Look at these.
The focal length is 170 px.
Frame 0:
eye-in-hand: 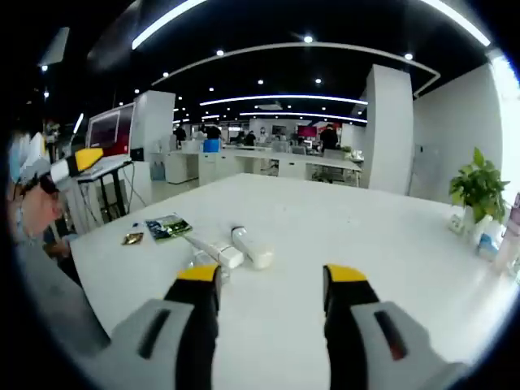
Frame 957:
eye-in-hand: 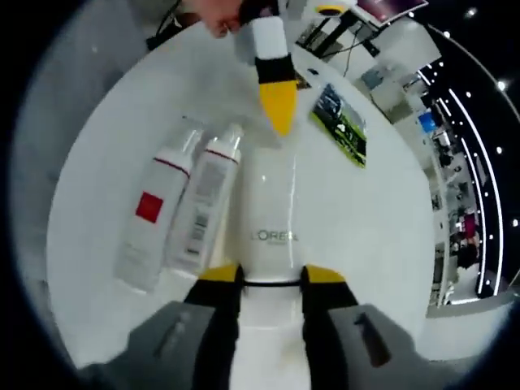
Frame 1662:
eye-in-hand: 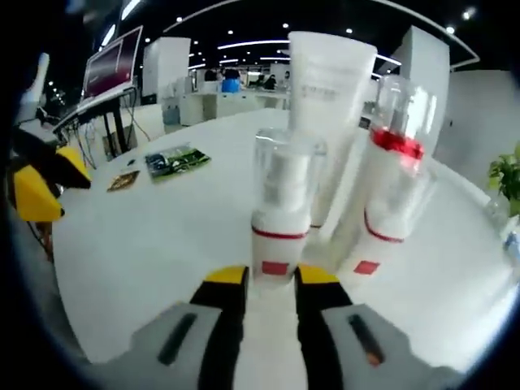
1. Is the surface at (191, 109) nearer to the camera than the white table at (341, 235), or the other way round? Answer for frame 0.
That would be the white table at (341, 235).
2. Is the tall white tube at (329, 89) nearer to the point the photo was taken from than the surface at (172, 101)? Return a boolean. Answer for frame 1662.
True
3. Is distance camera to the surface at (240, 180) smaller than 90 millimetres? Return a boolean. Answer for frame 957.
False
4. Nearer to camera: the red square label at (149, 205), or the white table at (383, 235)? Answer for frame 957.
Should be the red square label.
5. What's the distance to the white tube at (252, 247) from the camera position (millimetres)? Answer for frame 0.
Close to 332 millimetres.
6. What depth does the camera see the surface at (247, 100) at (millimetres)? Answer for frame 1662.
The camera is 2445 millimetres from the surface at (247, 100).
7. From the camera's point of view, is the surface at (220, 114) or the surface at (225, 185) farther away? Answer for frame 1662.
I'd go with the surface at (220, 114).
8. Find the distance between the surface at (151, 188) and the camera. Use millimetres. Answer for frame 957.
Approximately 85 millimetres.
